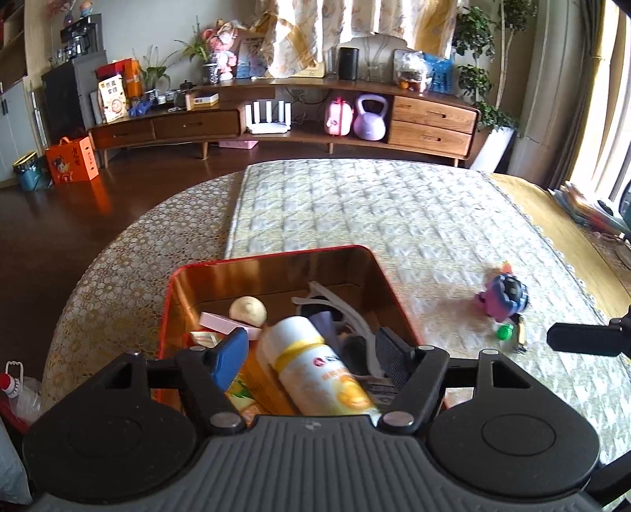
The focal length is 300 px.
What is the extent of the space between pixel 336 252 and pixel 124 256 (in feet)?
0.962

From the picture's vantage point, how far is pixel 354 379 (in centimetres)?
19.4

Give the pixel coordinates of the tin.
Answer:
(276, 256)

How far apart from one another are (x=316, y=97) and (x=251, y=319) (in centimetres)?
181.7

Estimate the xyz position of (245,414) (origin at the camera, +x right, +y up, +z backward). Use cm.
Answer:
(-4.7, -10.6, -18.3)

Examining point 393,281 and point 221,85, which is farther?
point 221,85

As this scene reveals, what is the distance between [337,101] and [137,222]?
140.8 centimetres

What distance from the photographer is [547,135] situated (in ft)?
4.059

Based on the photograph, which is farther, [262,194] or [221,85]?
[221,85]

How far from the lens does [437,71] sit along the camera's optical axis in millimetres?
1452

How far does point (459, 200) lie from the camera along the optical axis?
1.555 ft

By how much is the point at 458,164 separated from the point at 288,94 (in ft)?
3.784

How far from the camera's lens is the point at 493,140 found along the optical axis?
4.681 ft

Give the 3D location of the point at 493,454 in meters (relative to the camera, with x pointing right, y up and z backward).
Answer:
(0.036, -0.038, -0.041)

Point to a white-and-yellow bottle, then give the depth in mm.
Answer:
[316, 370], 190 mm

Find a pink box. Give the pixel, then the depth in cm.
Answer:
(221, 321), 23.4 cm

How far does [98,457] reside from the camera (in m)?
0.038

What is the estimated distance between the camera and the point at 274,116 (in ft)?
5.386

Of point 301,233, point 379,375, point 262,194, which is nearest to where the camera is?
point 379,375

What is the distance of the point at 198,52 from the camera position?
133.4 centimetres
